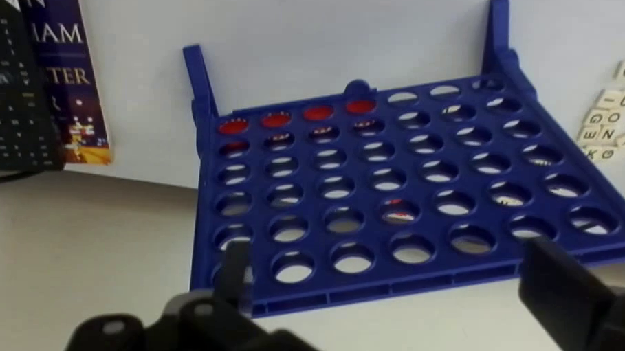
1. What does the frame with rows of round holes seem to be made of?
It seems to be made of plastic.
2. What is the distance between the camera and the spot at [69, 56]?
~0.395 m.
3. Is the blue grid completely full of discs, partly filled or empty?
It is only partly filled, with most of its holes empty.
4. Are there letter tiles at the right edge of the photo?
Yes, some pale tiles with letters on them are at the right edge.
